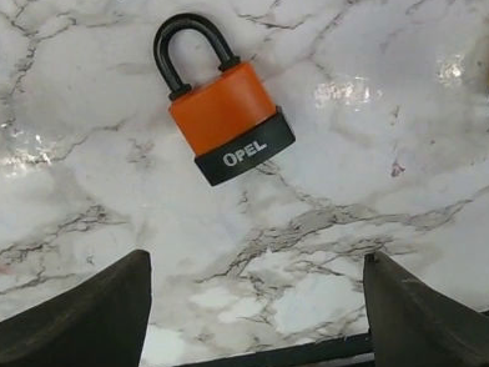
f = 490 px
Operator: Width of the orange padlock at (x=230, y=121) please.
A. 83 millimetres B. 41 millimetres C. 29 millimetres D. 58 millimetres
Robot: B.
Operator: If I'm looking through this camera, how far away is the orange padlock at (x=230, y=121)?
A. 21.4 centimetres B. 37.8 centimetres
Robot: A.
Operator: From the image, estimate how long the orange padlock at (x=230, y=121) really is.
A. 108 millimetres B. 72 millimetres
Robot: B.
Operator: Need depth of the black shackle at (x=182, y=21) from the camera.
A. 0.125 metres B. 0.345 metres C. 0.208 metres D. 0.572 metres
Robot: C.
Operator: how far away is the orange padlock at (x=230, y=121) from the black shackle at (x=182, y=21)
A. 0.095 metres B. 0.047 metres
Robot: B.
